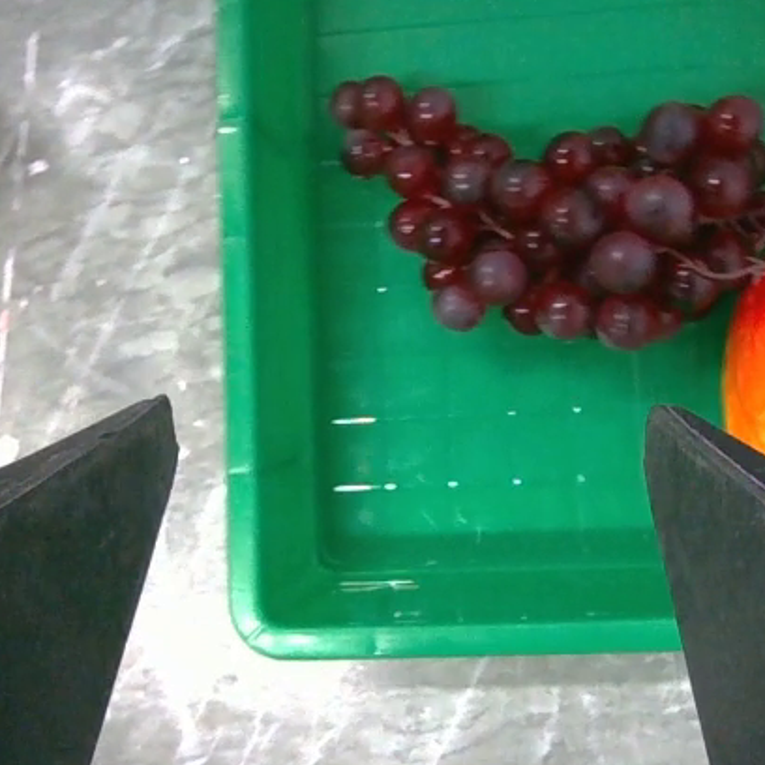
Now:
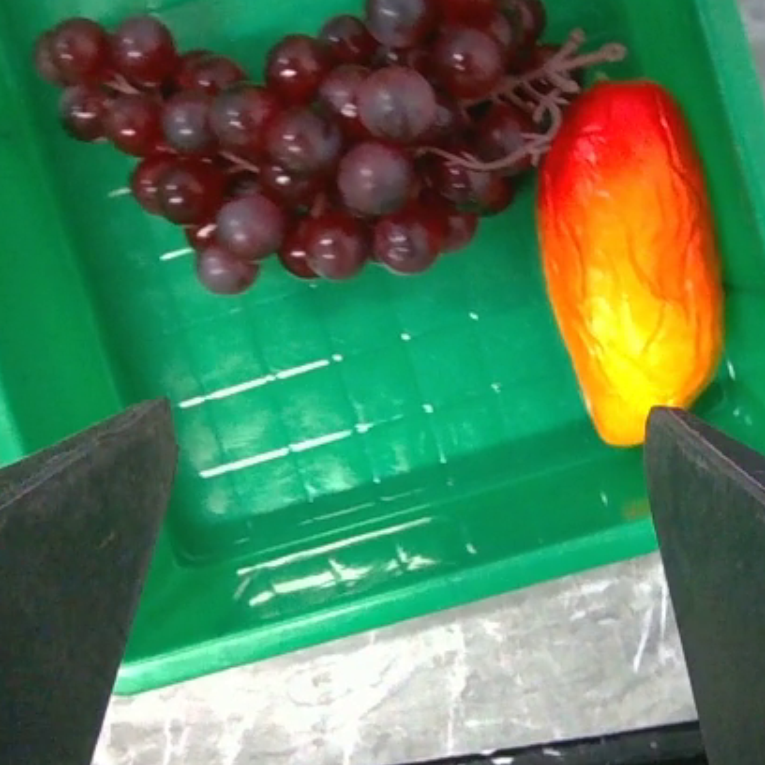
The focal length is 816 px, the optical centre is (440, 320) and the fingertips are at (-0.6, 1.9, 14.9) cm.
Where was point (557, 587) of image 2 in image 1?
[658, 676]
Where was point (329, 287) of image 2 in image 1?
[526, 350]
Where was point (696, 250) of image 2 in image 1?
out of view
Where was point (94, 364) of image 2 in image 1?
[302, 364]
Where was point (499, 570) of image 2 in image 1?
[604, 631]
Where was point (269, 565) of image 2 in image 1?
[395, 583]
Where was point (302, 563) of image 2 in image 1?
[427, 588]
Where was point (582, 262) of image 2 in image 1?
out of view
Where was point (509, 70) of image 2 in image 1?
[745, 203]
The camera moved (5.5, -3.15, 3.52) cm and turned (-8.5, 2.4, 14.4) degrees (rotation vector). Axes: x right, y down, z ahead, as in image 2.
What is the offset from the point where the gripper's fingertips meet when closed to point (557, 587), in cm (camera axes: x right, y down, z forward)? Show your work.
Match in image 1: (658, 676)
Lens distortion: small
With the camera's turn undone = (658, 676) rotated by (8.5, -2.4, -14.4) degrees = (675, 481)
Disparity in x = 675 - 557 = 118 px
Pixels from centre = 675 - 440 = 235 px
Depth = (focal length * move right - pixels from centre * move ahead) / disparity = (816 * 5.5 - 235 * 3.52) / 118 = (4488 - 827.2) / 118 = 3660.8 / 118 = 31.0 cm
Right of the camera = (x - centre x) * depth / focal length = (557 - 440) * 31.0 / 816 = 4.4 cm
Down from the camera = (y - centre y) * depth / focal length = (587 - 320) * 31.0 / 816 = 10.1 cm
Offset = (right, down, depth) - fingertips = (4.4, 10.1, 31.0) - (-0.6, 1.9, 14.9) = (5.0, 8.2, 16.1) cm
Would the fingertips close on that exact spot? no
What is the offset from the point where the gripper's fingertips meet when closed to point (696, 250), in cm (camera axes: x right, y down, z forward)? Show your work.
Match in image 1: out of view, so can't triangulate
Depth ≈ 24.3 cm
Right of the camera = (x - centre x) * depth / focal length = (696 - 440) * 24.3 / 816 = 7.6 cm
Down from the camera = (y - centre y) * depth / focal length = (250 - 320) * 24.3 / 816 = -2.1 cm
Offset = (right, down, depth) - fingertips = (7.6, -2.1, 24.3) - (-0.6, 1.9, 14.9) = (8.2, -4.0, 9.4) cm
Would the fingertips close on that exact spot? no
